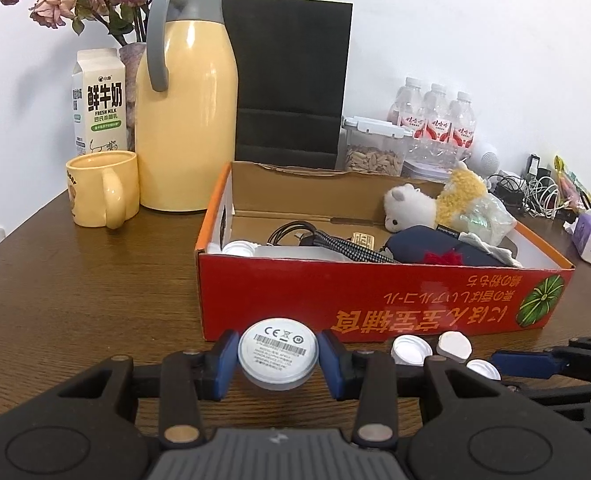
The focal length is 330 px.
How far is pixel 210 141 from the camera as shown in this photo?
1.287 ft

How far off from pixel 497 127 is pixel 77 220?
0.866 metres

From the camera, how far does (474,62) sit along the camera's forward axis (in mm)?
592

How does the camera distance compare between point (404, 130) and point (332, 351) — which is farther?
point (404, 130)

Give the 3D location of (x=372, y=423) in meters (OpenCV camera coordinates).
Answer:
(0.017, 0.039, 0.062)

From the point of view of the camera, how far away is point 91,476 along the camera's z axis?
0.037m

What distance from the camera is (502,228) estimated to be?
30.5cm

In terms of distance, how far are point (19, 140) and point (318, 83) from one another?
678 mm

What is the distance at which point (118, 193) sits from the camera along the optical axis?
315mm

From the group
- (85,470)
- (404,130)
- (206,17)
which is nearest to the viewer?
(85,470)

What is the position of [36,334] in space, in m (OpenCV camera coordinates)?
(-0.197, 0.070, 0.188)

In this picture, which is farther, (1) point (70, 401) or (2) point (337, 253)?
(2) point (337, 253)

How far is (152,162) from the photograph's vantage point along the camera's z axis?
38.2 centimetres

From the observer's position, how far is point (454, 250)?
0.955 feet

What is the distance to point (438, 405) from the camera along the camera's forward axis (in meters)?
0.070

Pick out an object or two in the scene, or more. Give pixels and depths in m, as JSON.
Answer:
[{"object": "black paper bag", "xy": [289, 79], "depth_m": 0.490}, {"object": "yellow mug", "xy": [103, 188], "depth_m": 0.311}, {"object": "milk carton", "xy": [98, 102], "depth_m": 0.400}, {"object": "red cardboard box", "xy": [370, 296], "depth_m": 0.206}, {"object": "yellow thermos jug", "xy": [187, 115], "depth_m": 0.362}, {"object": "round white disc", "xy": [277, 350], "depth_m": 0.140}]

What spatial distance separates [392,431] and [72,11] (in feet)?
1.952

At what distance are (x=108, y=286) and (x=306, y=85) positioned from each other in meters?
0.417
